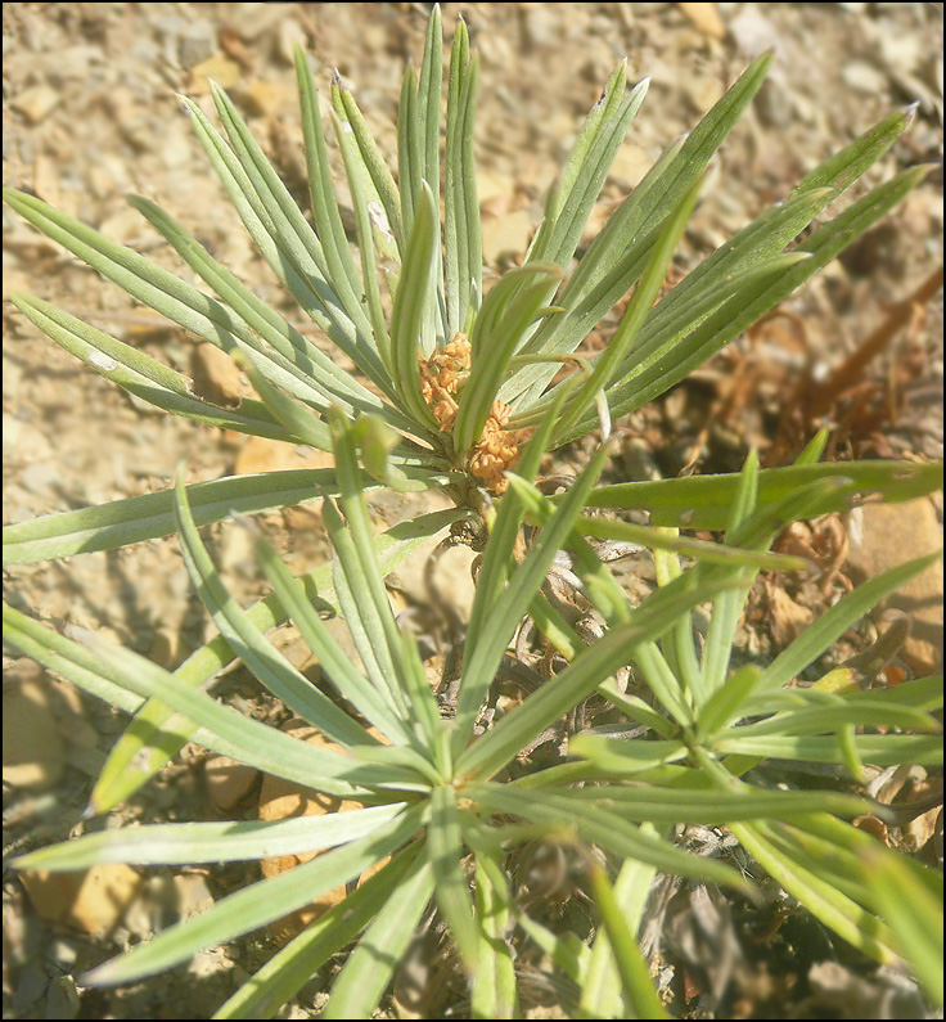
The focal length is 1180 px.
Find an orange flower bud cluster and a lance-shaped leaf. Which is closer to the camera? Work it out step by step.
Orange flower bud cluster: pixel (446, 408), depth ≈ 17.1 cm
Lance-shaped leaf: pixel (215, 658), depth ≈ 14.4 cm
Comparison: 14.4 < 17.1
Closer to the camera: lance-shaped leaf
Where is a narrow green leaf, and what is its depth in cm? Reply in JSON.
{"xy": [210, 841], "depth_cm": 13.3}
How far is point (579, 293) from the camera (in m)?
0.179
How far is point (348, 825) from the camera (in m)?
0.142
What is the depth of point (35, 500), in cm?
24.8
